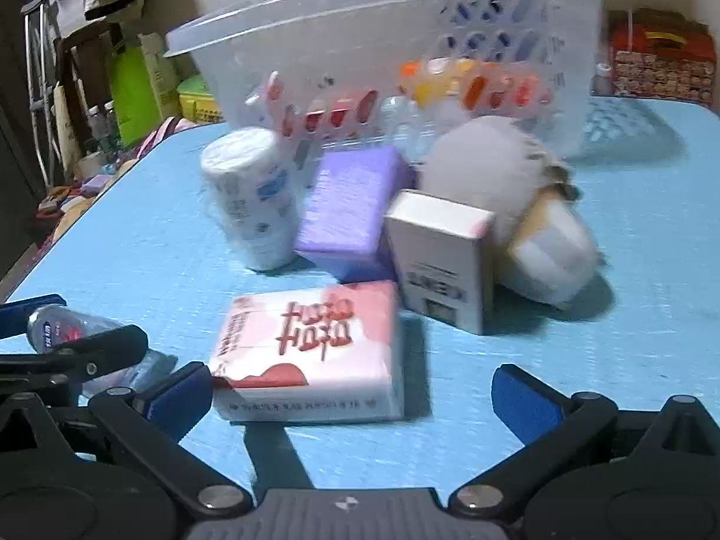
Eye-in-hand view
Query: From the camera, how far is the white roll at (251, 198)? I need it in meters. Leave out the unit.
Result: 0.194
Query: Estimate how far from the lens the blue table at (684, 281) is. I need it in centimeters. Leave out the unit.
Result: 16.2
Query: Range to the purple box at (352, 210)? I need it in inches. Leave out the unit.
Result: 6.9
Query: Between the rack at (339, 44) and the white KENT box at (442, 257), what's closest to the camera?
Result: white KENT box
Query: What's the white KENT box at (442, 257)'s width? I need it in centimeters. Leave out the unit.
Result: 3.8
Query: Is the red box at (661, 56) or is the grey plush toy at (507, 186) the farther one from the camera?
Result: red box
